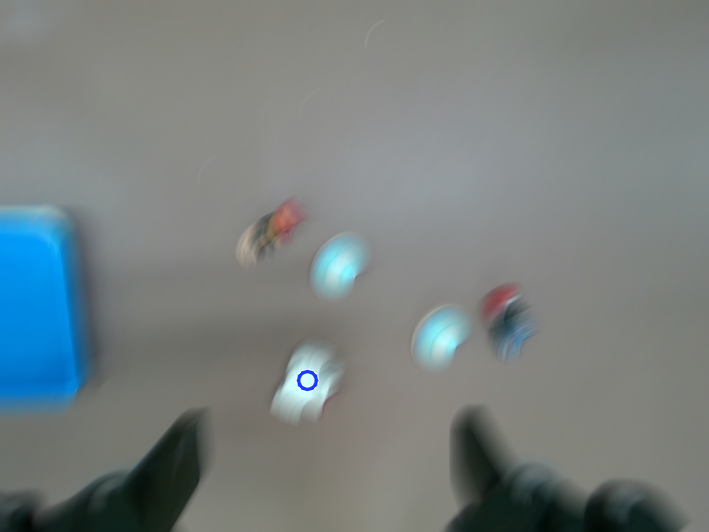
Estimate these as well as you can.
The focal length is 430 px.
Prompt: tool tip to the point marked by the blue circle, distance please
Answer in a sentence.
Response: It measures 0.446 meters.

